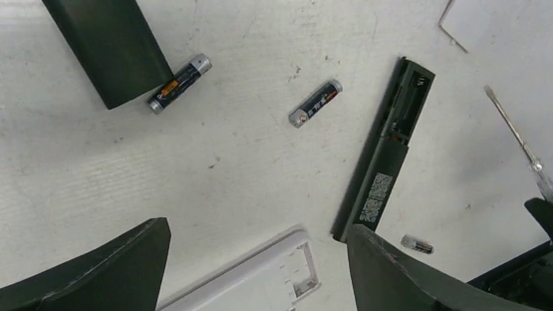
> Quick one: fingertip distance to the screwdriver?
9.7 inches.
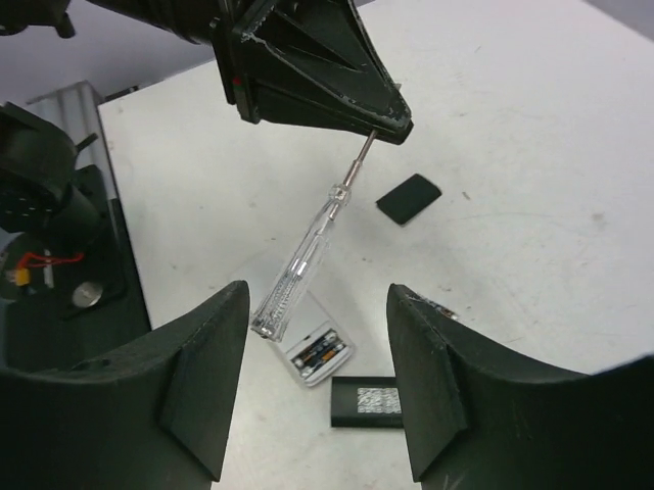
> Quick one: fingertip distance to the screwdriver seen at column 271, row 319?
0.7 inches.
